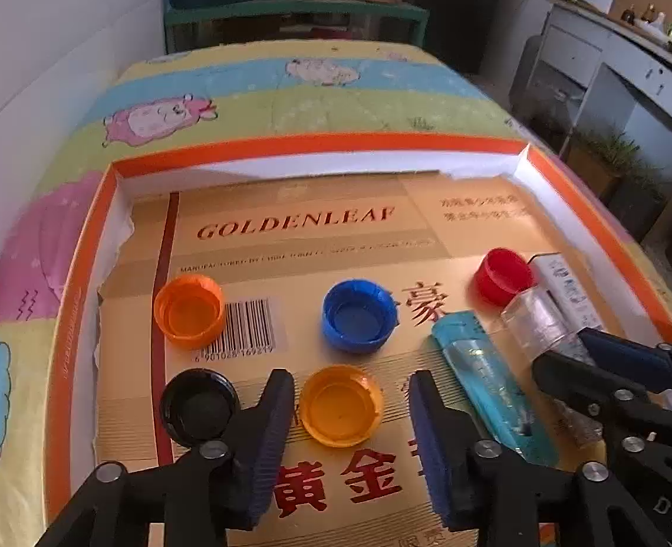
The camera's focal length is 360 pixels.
How much distance separates the camera from the surface at (570, 52)? Reply in plain English.
About 39.6 inches from the camera.

Estimate the true distance between the surface at (213, 245) and the surface at (477, 94). Reply in plain English.
Best guess: 15.8 inches.

Find the distance between the surface at (196, 290) and the camera. Reply in plain English.
The camera is 5.8 inches from the surface at (196, 290).

i need the depth for the surface at (415, 51)
Reply in plain English.
Estimated at 20.9 inches.

Estimate how far from the lens the surface at (477, 94) is. Reply in plain English.
16.1 inches or so.

Depth check: which is nearer the camera, the surface at (67, 421) or the surface at (312, 286)? Reply in plain English.
I'd say the surface at (67, 421).

Give me the depth of the surface at (213, 245). Reply in plain English.
Approximately 7.3 inches.

